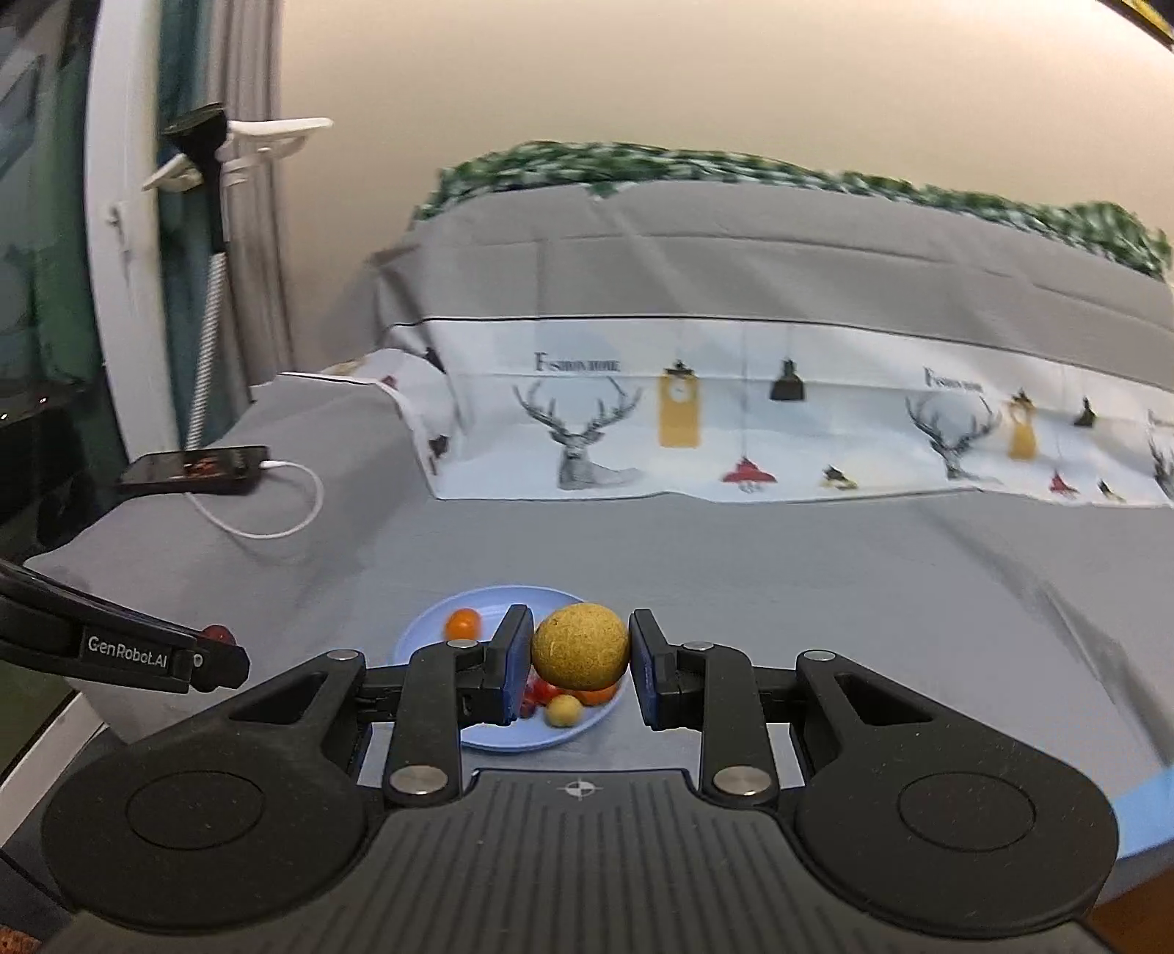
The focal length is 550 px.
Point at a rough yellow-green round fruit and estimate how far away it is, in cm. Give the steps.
Location: (580, 643)
Edge pixels: (580, 603), (580, 690)
Span in the image = 690 - 603 = 87 px
Actual span ≈ 2.1 cm
Depth = focal length * actual span / span in the image = 550 * 2.1 / 87 = 13.3 cm
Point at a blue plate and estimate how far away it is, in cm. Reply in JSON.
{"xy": [532, 733], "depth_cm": 39.8}
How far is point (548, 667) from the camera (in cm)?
12.4
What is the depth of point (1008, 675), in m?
0.393
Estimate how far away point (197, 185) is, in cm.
68.4
